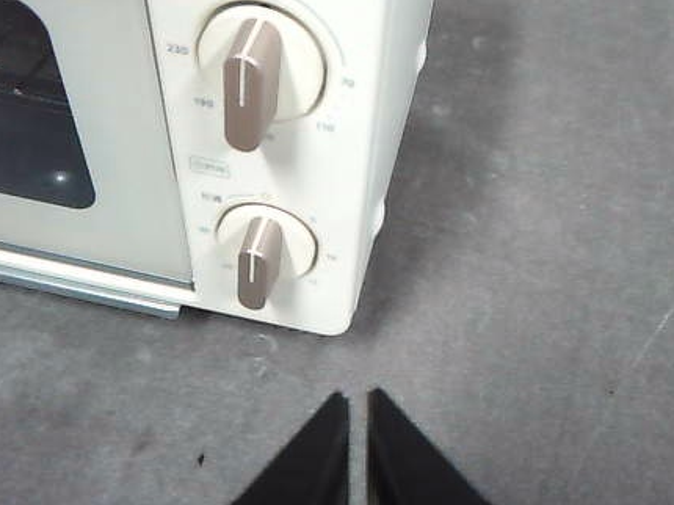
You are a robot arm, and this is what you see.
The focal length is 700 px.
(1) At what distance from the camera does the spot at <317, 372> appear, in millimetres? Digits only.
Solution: 306
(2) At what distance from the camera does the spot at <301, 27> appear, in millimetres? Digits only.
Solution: 181
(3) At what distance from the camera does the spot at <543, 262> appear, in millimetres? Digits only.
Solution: 353
